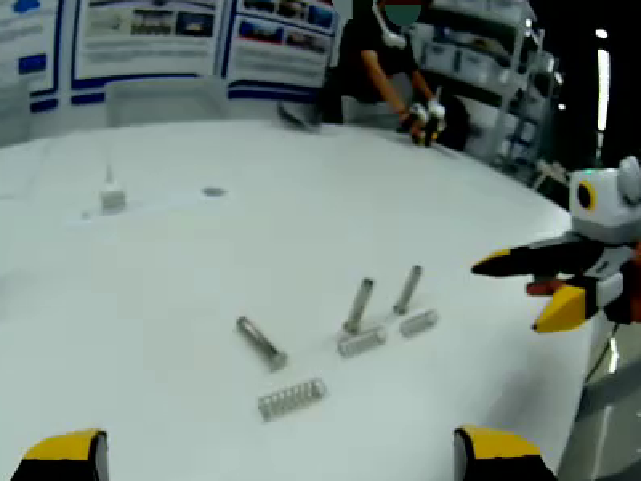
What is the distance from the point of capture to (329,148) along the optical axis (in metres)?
0.993

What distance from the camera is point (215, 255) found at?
382 mm

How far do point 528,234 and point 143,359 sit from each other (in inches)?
35.12

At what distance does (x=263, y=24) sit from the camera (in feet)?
6.778

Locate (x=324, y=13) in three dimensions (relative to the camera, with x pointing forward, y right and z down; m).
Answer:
(2.309, 0.094, -1.834)

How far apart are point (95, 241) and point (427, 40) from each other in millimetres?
2880

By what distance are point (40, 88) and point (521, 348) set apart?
2267 millimetres

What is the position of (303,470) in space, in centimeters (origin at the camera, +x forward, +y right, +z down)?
(18.8, -0.7, 15.1)

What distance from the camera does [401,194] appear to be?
74.3 cm

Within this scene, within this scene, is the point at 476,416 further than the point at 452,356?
No

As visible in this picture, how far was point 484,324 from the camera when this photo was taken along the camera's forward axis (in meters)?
0.384

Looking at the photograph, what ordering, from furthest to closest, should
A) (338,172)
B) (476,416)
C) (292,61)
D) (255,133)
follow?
(292,61)
(255,133)
(338,172)
(476,416)

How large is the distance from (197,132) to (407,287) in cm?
78.2

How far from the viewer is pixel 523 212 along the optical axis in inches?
39.16

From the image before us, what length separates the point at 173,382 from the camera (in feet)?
0.731

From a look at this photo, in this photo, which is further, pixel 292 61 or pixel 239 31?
pixel 292 61

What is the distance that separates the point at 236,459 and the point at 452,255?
45.9 cm

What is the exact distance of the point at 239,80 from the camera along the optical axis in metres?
2.205

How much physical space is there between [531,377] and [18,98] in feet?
6.961

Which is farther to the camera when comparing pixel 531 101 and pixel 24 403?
pixel 531 101

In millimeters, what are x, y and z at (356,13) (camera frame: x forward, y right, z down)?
(1354, 205, -1079)

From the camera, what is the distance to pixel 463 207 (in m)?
0.801

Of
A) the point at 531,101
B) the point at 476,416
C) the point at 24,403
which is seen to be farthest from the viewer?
the point at 531,101
